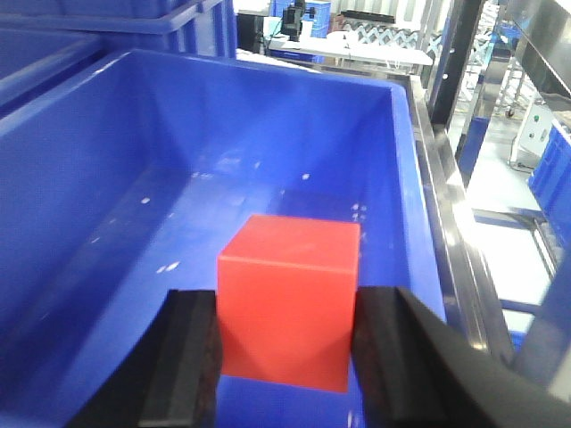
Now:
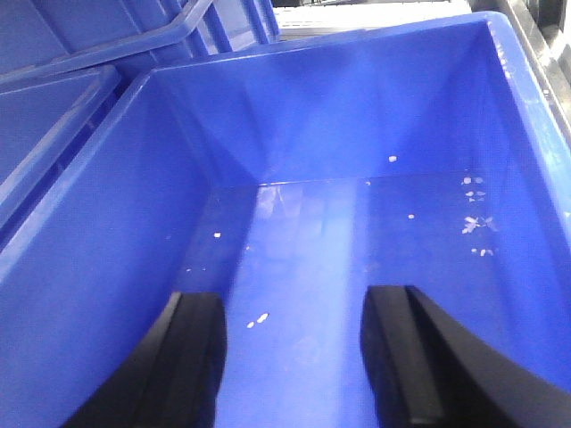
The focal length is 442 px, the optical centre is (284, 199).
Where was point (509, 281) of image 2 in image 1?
[367, 272]
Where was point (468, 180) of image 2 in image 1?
[356, 206]
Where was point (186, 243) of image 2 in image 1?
[115, 199]
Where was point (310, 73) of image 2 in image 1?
[259, 90]
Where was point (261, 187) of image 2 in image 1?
[194, 173]
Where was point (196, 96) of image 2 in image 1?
[162, 81]
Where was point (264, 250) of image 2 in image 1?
[185, 219]
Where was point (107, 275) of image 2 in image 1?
[51, 191]
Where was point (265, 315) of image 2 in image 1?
[175, 264]
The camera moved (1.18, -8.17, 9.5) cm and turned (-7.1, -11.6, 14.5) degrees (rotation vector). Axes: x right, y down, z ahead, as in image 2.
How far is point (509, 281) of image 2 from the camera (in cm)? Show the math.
Match in image 1: (367, 272)
Lens distortion: small
Corrected for the turn = (367, 272) rotated by (7.1, 11.6, -14.5) degrees = (472, 184)
Parallax in y = 184 - 281 = -97 px
Pixels from centre = 184 - 199 = -15 px
Depth = (focal length × move down - pixels from centre × move ahead) / parallax = (442 × (-8.17) - (-15) × 9.5) / (-97) = (-3611.14 - (-142.5)) / (-97) = -3468.64 / (-97) = 35.8 cm
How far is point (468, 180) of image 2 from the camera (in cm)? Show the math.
Match in image 1: (356, 206)
Lens distortion: small
Corrected for the turn = (356, 206) rotated by (7.1, 11.6, -14.5) degrees = (445, 119)
Parallax in y = 119 - 180 = -61 px
Pixels from centre = 119 - 199 = -80 px
Depth = (focal length × move down - pixels from centre × move ahead) / parallax = (442 × (-8.17) - (-80) × 9.5) / (-61) = (-3611.14 - (-760)) / (-61) = -2851.14 / (-61) = 46.7 cm
